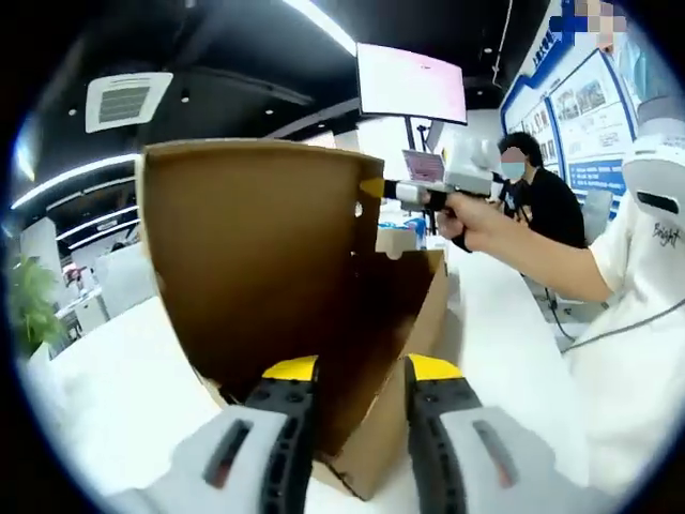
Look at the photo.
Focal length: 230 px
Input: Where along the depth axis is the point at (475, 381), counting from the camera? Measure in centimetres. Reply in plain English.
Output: From the lens, the point at (475, 381) is about 18.2 centimetres away.
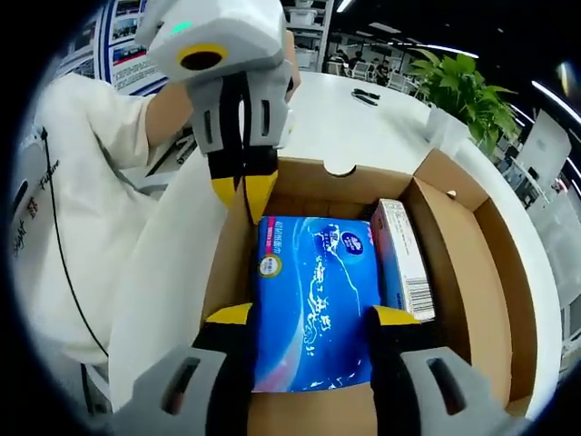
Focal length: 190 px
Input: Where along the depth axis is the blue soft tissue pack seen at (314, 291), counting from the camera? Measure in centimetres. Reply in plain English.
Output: From the lens, the blue soft tissue pack seen at (314, 291) is about 11.2 centimetres away.
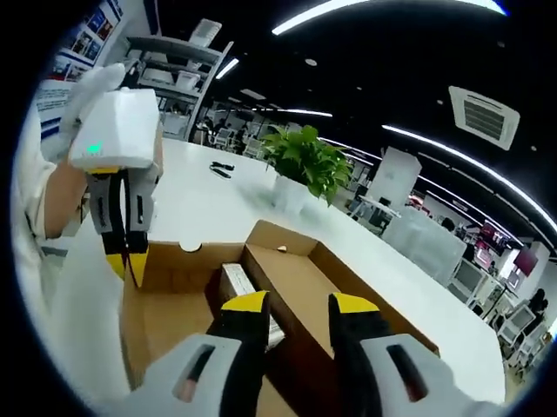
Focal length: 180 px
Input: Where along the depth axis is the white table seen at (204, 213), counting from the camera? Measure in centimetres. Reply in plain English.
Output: From the lens, the white table seen at (204, 213) is about 44.4 centimetres away.
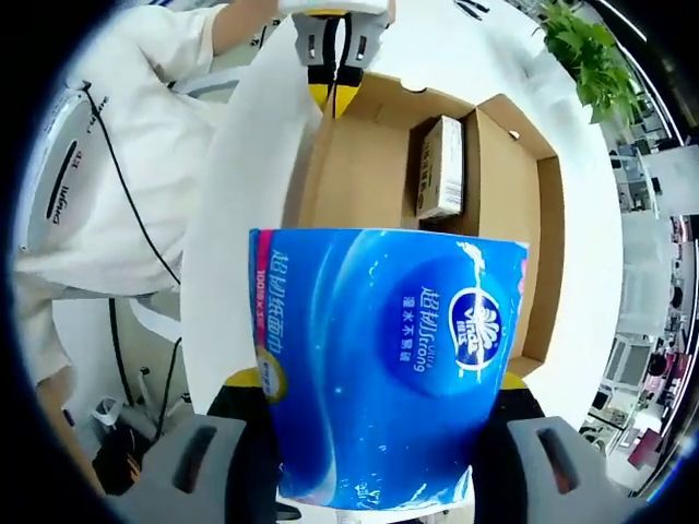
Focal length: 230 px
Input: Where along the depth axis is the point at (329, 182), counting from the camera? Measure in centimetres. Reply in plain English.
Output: From the lens, the point at (329, 182) is about 25.2 centimetres away.
